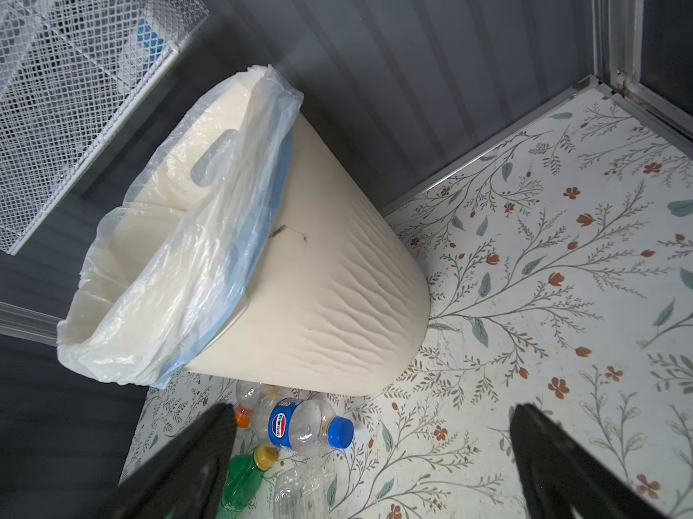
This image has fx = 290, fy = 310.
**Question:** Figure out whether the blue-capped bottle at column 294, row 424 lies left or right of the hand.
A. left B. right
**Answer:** A

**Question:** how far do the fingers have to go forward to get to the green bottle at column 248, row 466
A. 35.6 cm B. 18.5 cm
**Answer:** B

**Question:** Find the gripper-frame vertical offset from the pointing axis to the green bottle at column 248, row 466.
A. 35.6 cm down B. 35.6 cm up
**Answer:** A

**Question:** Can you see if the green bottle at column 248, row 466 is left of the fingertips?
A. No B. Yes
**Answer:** B

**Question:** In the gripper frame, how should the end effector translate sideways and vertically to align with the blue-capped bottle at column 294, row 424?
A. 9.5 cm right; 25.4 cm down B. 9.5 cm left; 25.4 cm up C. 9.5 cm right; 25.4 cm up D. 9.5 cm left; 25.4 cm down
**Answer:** D

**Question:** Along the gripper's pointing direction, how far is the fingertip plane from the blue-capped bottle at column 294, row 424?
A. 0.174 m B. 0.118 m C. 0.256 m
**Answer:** A

